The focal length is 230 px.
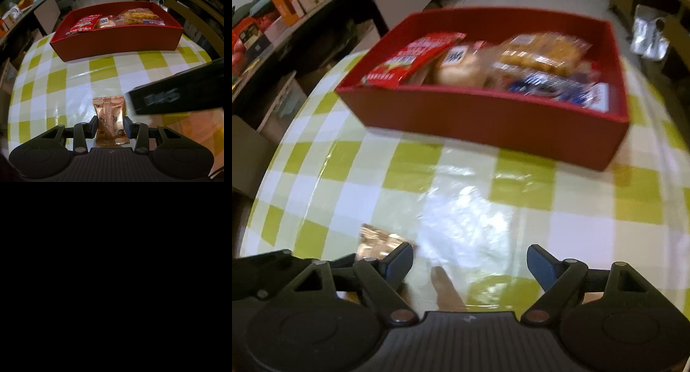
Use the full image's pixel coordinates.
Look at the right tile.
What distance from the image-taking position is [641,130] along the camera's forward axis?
18.4cm

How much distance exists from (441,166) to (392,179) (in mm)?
53

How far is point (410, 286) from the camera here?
17.7cm

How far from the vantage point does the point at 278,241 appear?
0.235m

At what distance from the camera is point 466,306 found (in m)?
0.161

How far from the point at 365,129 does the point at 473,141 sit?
0.474 ft

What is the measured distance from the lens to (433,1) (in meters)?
0.972

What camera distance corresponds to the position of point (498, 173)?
0.201 metres

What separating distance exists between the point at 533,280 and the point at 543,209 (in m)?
0.057

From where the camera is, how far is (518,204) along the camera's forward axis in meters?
0.185

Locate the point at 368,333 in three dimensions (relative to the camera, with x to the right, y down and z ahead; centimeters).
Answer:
(-2.3, 3.6, 4.5)

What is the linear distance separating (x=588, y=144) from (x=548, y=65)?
0.232 ft

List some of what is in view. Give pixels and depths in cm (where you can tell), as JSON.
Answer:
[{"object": "checked table", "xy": [461, 227], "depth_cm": 18.9}, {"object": "red box", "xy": [492, 119], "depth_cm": 17.5}, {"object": "copper packet", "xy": [374, 242], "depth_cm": 18.6}, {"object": "silver foil bag", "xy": [649, 38]}]

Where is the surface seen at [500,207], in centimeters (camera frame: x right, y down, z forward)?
(3.2, 1.8, 18.8)

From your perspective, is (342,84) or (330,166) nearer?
(342,84)

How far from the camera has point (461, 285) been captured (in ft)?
0.554

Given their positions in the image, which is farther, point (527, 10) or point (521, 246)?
point (527, 10)

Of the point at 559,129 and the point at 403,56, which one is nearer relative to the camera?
the point at 559,129
